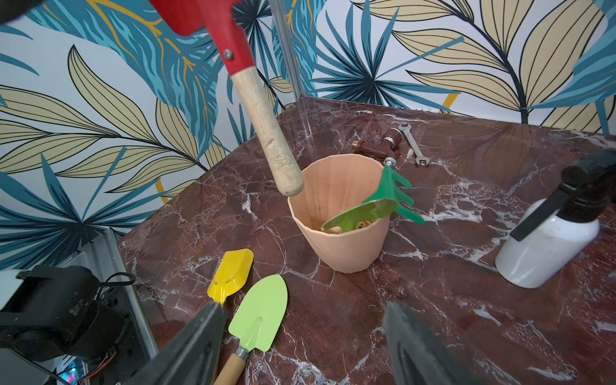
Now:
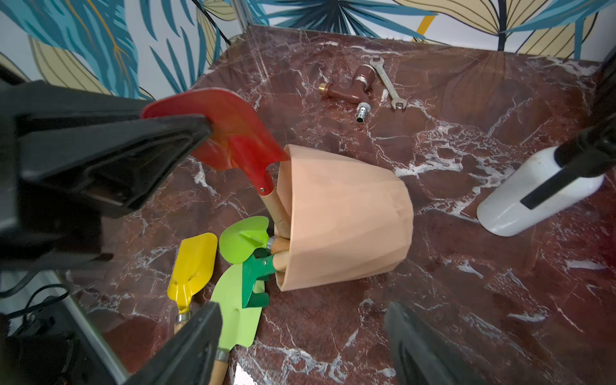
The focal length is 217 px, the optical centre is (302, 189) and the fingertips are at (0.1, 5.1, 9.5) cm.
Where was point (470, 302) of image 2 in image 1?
[485, 347]
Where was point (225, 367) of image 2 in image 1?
[242, 365]
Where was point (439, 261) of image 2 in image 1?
[454, 302]
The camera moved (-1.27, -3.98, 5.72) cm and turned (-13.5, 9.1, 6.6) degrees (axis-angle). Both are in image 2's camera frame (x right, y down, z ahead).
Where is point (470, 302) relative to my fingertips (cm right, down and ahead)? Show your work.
Match in image 1: (485, 347)
Lens distortion: small
With the camera's turn undone = (485, 347) rotated by (13.5, -9.1, -6.6) degrees = (428, 253)
Disparity in y = 253 - 302 = -49 px
Pixels from centre = 253 - 189 = 64 px
Depth = (focal length * move down - pixels from centre * move ahead) / disparity = (217 * (-3.98) - 64 * 5.72) / (-49) = (-863.66 - 366.08) / (-49) = -1229.74 / (-49) = 25.1 cm
Right of the camera: about 19.5 cm
Down from the camera: about 12.3 cm
Offset = (right, down, depth) - fingertips = (19.5, 12.3, 25.1) - (0.1, 5.1, 9.5) = (19.4, 7.2, 15.6) cm
Between the fingers? no
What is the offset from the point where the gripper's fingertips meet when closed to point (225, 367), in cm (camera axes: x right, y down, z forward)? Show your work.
Match in image 1: (242, 365)
Lens distortion: small
With the camera's turn undone = (242, 365) rotated by (13.5, -9.1, -6.6) degrees = (231, 305)
Disparity in y = 305 - 367 = -62 px
Pixels from centre = 305 - 189 = 116 px
Depth = (focal length * move down - pixels from centre * move ahead) / disparity = (217 * (-3.98) - 116 * 5.72) / (-62) = (-863.66 - 663.52) / (-62) = -1527.18 / (-62) = 24.6 cm
Right of the camera: about -8.9 cm
Down from the camera: about 18.9 cm
Offset = (right, down, depth) - fingertips = (-8.9, 18.9, 24.6) - (0.1, 5.1, 9.5) = (-9.0, 13.8, 15.1) cm
Between the fingers? no
